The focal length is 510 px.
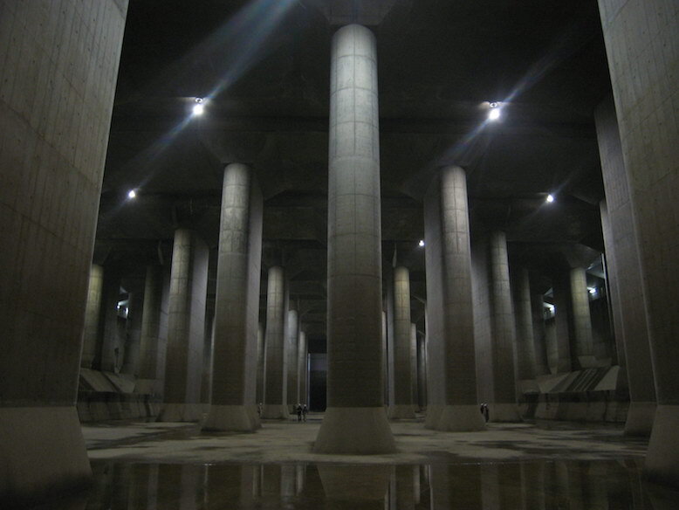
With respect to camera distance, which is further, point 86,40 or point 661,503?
point 86,40

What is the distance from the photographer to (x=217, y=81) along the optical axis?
19500 millimetres

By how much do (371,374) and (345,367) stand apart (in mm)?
676

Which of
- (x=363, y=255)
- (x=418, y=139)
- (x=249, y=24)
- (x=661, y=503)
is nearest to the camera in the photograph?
(x=661, y=503)

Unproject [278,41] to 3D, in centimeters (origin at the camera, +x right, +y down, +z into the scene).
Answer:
(-208, -733, 1769)

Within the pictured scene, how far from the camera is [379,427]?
1227cm

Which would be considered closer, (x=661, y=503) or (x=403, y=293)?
(x=661, y=503)

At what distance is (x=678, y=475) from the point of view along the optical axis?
689cm

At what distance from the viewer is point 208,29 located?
56.8ft

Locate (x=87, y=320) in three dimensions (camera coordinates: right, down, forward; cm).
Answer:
(-1878, 485, 3838)

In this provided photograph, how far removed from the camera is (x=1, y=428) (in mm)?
5730

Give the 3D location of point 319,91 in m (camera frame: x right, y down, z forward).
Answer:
(-0.76, -6.33, 19.92)

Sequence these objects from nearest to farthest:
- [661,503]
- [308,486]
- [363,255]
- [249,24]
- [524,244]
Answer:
1. [661,503]
2. [308,486]
3. [363,255]
4. [249,24]
5. [524,244]

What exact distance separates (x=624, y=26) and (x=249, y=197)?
55.8 ft

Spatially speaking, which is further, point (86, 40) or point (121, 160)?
point (121, 160)

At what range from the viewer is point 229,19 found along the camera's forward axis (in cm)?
1697

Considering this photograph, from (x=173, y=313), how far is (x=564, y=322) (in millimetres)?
31037

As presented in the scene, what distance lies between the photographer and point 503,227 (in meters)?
32.5

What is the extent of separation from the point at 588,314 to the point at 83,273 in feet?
135

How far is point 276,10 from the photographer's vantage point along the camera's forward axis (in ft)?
54.3

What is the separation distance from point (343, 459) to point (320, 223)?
2247 centimetres

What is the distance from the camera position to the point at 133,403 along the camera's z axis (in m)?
35.8

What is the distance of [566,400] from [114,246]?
3339cm
